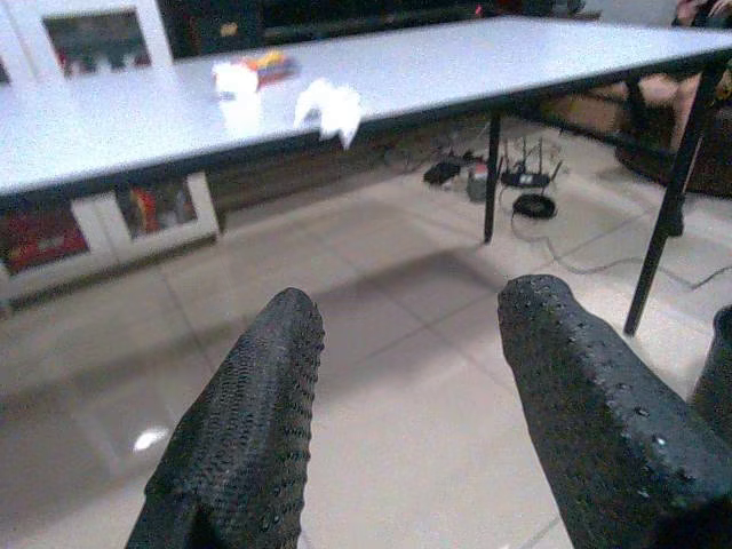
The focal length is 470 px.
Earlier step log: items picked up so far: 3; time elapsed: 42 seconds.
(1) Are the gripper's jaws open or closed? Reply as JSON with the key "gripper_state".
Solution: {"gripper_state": "open"}
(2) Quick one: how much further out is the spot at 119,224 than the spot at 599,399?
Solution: 1.365 m
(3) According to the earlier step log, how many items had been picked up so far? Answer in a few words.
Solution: 3 items
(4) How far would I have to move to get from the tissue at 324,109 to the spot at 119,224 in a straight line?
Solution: 1.178 m
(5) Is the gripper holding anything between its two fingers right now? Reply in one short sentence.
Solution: No, there is nothing between the fingers.
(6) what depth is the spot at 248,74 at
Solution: 0.668 m
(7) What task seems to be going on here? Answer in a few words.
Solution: Probably clearing crumpled tissues off a table
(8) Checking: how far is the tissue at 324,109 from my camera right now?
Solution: 0.499 m
